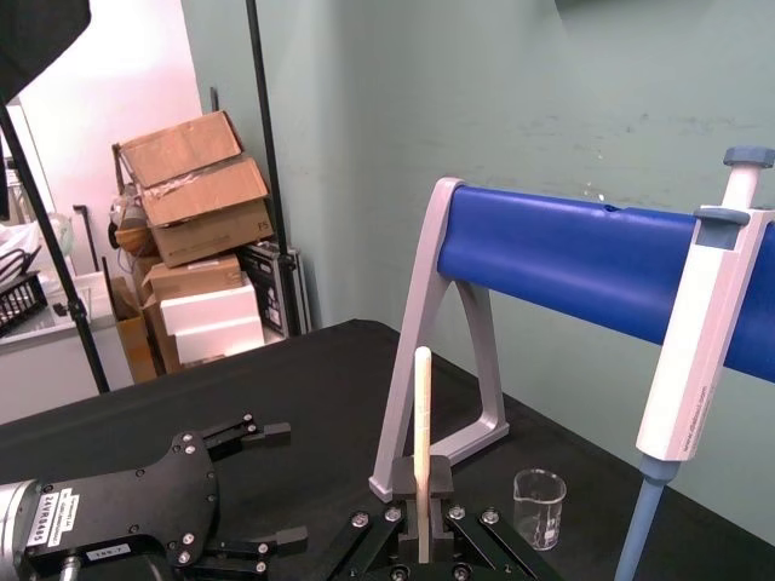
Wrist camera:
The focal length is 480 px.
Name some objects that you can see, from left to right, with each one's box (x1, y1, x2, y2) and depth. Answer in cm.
- black basket: [0, 272, 47, 336]; 105.7 cm
- white plastic bag: [0, 222, 40, 257]; 107.0 cm
- cardboard box: [110, 277, 157, 384]; 196.1 cm
- cardboard box: [119, 111, 242, 188]; 154.9 cm
- cardboard box: [132, 255, 161, 305]; 191.2 cm
- cardboard box: [142, 254, 242, 301]; 163.9 cm
- cardboard box: [142, 294, 182, 374]; 190.3 cm
- cardboard box: [142, 156, 268, 226]; 164.5 cm
- cardboard box: [153, 200, 272, 268]; 167.4 cm
- white foam box: [161, 275, 259, 335]; 158.6 cm
- white foam box: [176, 316, 264, 363]; 164.9 cm
- glass beaker: [513, 468, 567, 551]; 38.9 cm

